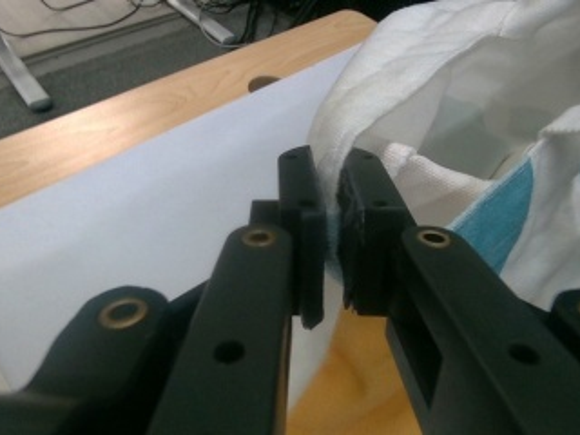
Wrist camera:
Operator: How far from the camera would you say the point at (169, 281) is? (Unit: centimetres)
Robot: Around 28 centimetres.
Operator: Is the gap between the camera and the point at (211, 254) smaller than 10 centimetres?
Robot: No.
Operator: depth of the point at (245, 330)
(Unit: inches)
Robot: Around 2 inches.
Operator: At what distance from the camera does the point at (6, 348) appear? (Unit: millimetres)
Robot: Around 243 millimetres.
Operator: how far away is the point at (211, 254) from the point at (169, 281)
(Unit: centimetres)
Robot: Around 4 centimetres.
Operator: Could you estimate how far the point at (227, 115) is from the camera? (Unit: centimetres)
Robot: Around 40 centimetres.
